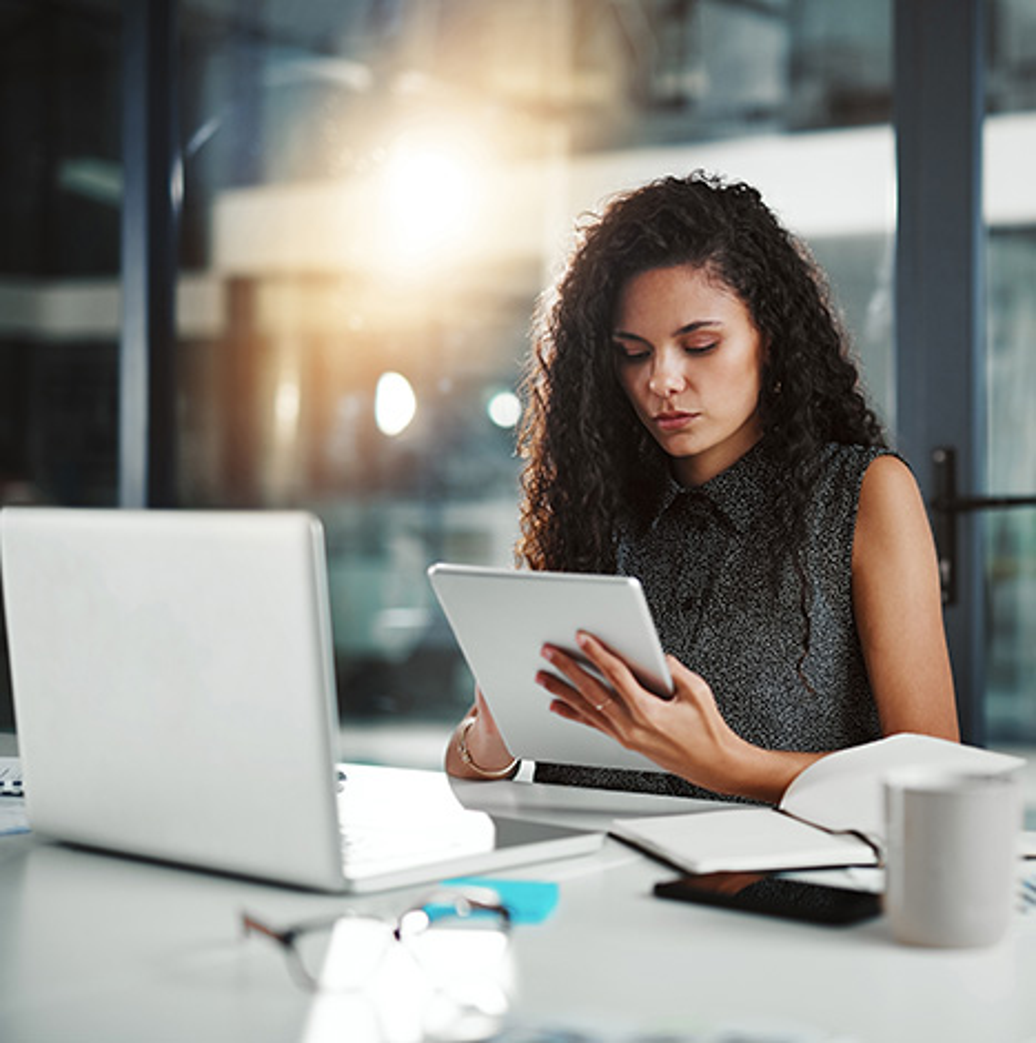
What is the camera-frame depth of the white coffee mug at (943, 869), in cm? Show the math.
Edges: (950, 769), (950, 949)
Physical size parallel to the image plane ~ 10.9 cm
Size in the image = 949 - 769 = 180 px
Focal length ~ 1440 px
Distance from the camera = focal length * physical size / size in the image = 1440 * 10.9 / 180 = 87.2 cm
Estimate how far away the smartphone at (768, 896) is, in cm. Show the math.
Edges: (661, 882), (876, 917)
Physical size parallel to the image plane ~ 14.7 cm
Size in the image = sqrt((876 - 661)**2 + (917 - 882)**2) = 218 px
Distance from the camera = focal length * physical size / size in the image = 1440 * 14.7 / 218 = 97.1 cm
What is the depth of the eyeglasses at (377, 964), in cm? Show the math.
Edges: (246, 935), (504, 907)
Physical size parallel to the image plane ~ 15.3 cm
Size in the image = sqrt((504 - 246)**2 + (935 - 907)**2) = 260 px
Distance from the camera = focal length * physical size / size in the image = 1440 * 15.3 / 260 = 84.7 cm
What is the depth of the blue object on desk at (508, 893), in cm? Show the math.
Edges: (445, 886), (560, 891)
Physical size parallel to the image plane ~ 7.9 cm
Size in the image = sqrt((560 - 445)**2 + (891 - 886)**2) = 115 px
Distance from the camera = focal length * physical size / size in the image = 1440 * 7.9 / 115 = 98.9 cm
